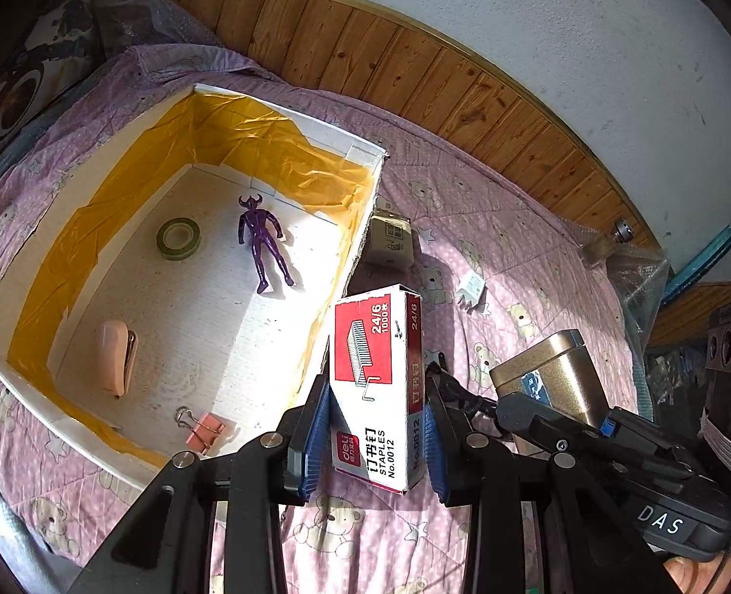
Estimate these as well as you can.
Question: I want the depth gap: how far behind the point at <427, 273> is the point at <555, 196>, in millimetres?
Answer: 249mm more distance.

Question: Find the distance between the point at <150, 311> and the camera. [millimetres]
Answer: 225mm, roughly.

Question: In three-dimensional space, how far apart are the point at <585, 378> and the point at <427, 273>, in millimetres?
Answer: Around 289mm, point to point.

